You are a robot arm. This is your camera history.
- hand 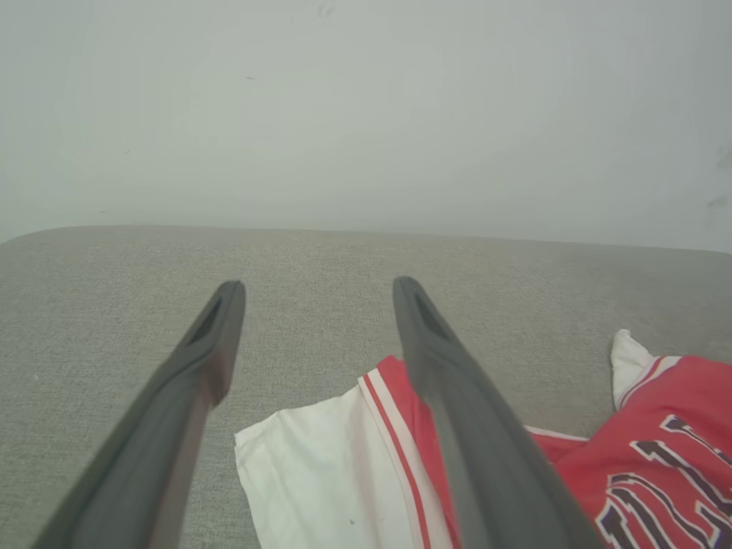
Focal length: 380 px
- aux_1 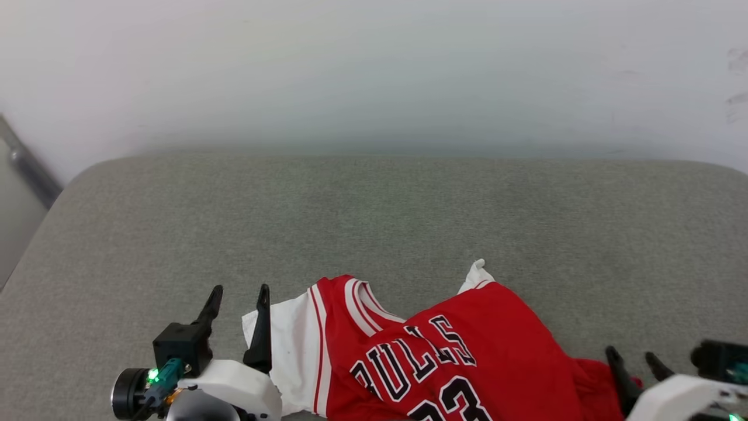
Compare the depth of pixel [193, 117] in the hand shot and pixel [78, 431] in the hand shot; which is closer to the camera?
pixel [78, 431] in the hand shot
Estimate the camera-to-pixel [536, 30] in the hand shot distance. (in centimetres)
53.6
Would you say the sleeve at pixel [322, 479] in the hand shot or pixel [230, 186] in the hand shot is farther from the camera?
pixel [230, 186] in the hand shot
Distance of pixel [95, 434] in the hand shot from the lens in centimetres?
22.0
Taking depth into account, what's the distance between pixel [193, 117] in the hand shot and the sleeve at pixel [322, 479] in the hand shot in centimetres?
55.4
